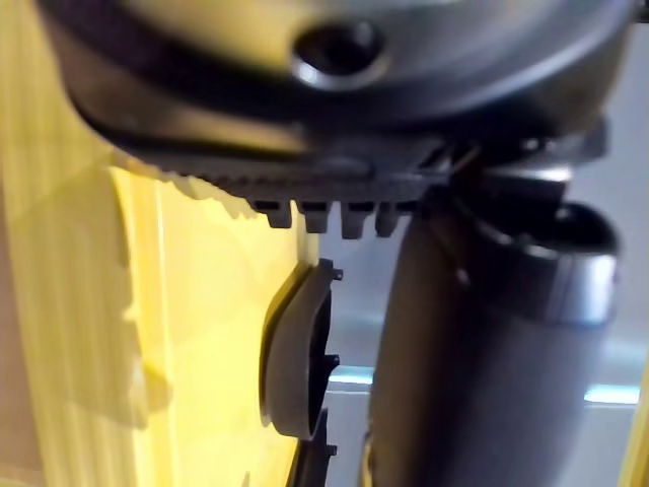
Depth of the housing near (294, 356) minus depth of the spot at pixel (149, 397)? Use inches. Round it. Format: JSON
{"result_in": 6}
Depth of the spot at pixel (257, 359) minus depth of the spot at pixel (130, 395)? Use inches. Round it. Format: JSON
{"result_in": 6}
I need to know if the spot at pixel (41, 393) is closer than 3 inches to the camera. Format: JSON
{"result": false}
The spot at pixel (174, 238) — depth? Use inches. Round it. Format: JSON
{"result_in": 5}
